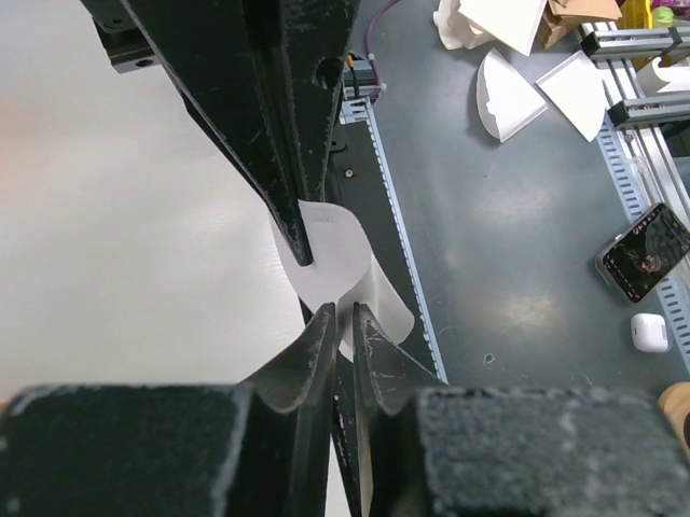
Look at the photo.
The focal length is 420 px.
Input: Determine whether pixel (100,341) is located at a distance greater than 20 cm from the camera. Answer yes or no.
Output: yes
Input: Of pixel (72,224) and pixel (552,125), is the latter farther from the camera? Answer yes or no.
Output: yes
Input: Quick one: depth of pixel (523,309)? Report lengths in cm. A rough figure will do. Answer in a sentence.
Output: Pixel (523,309) sits about 52 cm away.
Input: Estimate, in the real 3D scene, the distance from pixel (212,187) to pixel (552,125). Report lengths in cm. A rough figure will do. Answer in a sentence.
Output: The distance is about 48 cm.
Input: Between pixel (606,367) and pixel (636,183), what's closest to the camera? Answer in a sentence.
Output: Pixel (606,367) is closest.
